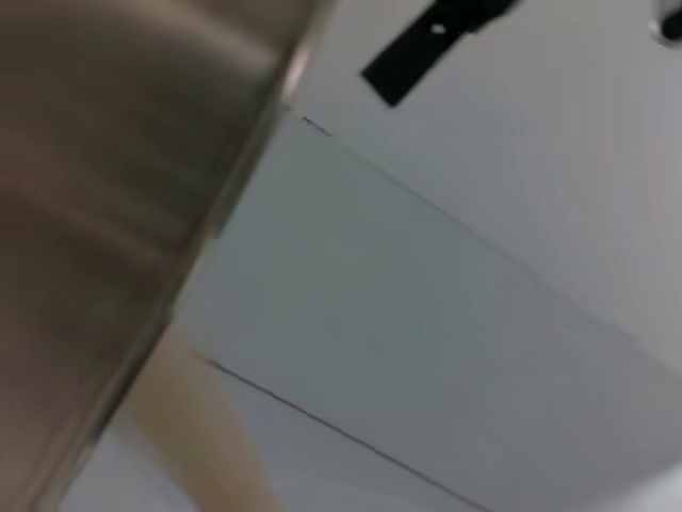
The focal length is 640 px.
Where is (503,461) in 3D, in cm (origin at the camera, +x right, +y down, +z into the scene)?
(15.5, 20.4, 65.1)

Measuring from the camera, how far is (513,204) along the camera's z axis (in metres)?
0.669

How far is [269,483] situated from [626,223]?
0.450m

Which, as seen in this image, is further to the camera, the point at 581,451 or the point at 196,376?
the point at 581,451

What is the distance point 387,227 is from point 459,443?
22.4 centimetres

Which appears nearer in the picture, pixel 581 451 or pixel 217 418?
pixel 217 418

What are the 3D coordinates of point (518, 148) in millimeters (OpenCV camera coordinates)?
(175, -112, 667)

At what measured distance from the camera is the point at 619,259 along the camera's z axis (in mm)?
695

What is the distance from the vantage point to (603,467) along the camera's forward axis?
69.5cm

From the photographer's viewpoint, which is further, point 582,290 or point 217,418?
point 582,290

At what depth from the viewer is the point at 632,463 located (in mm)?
713

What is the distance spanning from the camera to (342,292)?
0.629 m

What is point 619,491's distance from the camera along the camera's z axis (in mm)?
703

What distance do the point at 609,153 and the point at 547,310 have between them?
175mm

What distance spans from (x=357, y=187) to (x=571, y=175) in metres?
0.224

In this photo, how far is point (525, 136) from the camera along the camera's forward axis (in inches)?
26.17

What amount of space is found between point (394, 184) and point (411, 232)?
0.052 meters

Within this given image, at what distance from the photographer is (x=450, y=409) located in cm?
63.6

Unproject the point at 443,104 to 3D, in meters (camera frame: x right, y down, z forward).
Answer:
(0.095, -0.153, 0.643)

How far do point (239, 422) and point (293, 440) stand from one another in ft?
0.164

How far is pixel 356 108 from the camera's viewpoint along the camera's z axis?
24.98 inches
